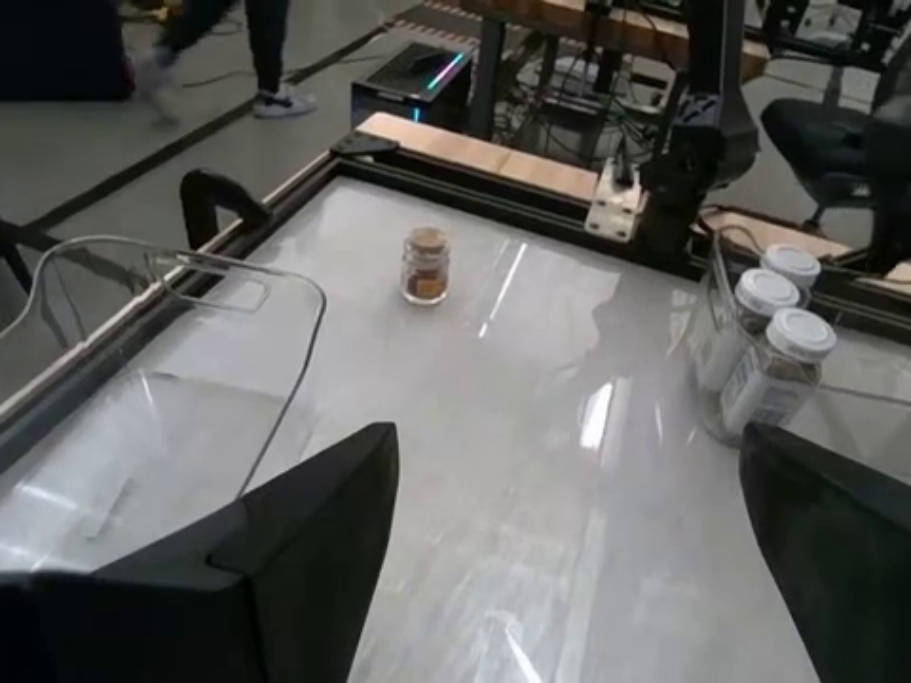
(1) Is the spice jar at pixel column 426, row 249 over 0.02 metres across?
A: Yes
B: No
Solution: A
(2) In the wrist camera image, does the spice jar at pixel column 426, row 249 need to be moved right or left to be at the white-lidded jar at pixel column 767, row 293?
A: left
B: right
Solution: B
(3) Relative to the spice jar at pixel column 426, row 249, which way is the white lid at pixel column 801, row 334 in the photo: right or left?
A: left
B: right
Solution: B
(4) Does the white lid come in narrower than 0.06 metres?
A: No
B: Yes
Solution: B
